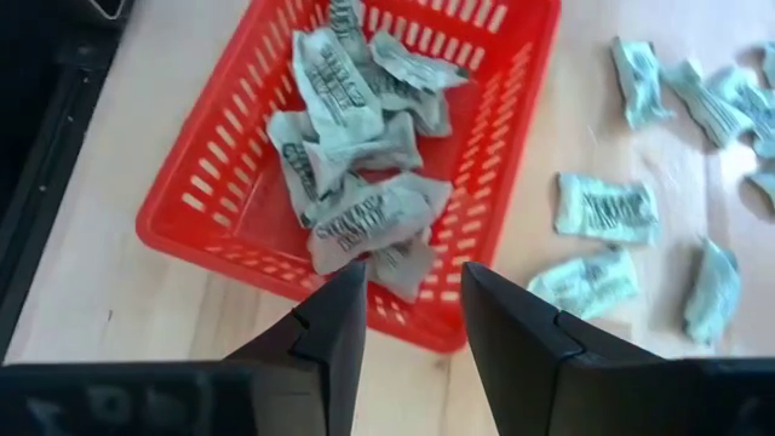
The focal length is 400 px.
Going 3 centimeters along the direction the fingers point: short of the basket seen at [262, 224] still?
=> yes
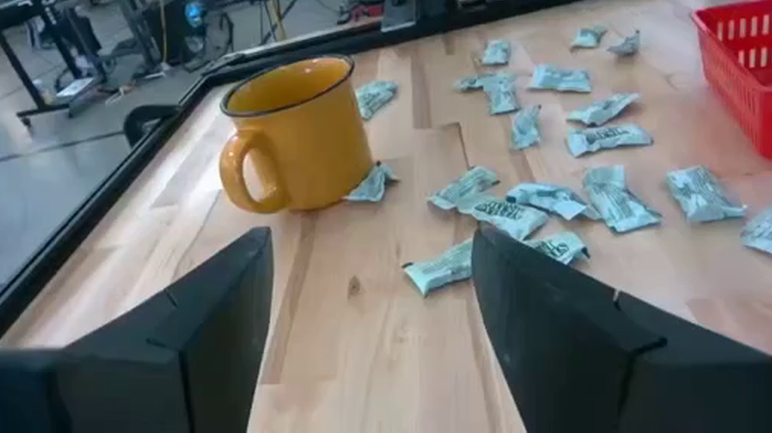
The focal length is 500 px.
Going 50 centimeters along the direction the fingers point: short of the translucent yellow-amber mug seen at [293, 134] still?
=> no
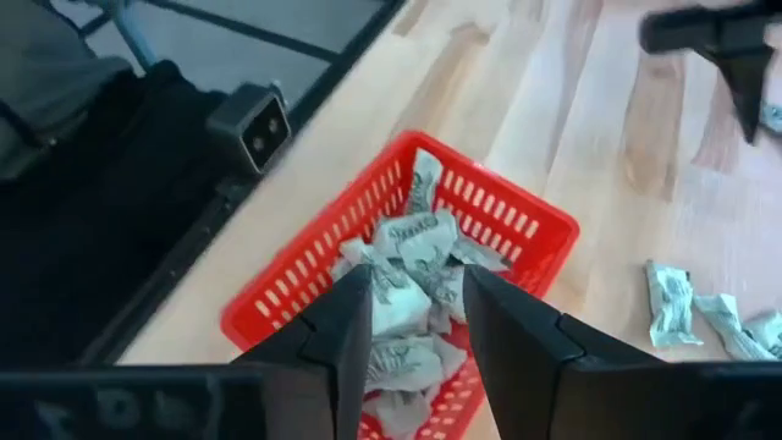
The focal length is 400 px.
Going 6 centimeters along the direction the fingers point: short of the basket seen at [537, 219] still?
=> yes
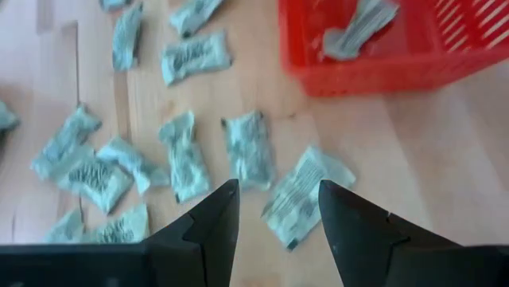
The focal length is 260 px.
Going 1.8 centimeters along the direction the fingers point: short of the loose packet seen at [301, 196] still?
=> yes
